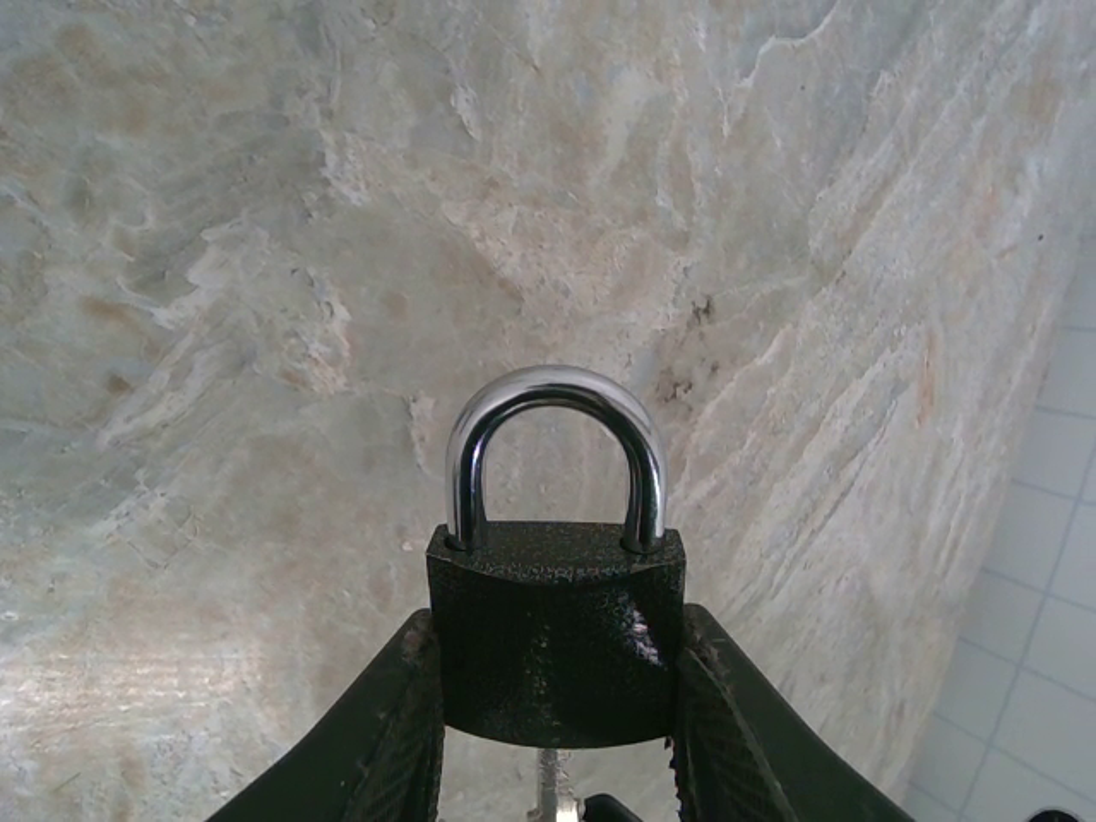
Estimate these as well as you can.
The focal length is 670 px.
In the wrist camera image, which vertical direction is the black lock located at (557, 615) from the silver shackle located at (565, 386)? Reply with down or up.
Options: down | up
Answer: down
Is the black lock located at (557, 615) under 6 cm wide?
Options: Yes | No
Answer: Yes
